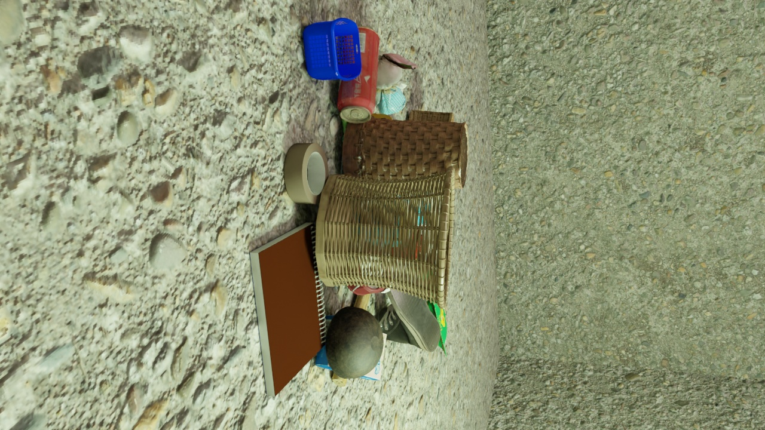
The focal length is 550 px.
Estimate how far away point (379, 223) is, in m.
1.017
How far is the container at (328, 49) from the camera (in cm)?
88.6
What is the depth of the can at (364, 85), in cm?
97.7
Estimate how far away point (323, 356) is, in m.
0.960
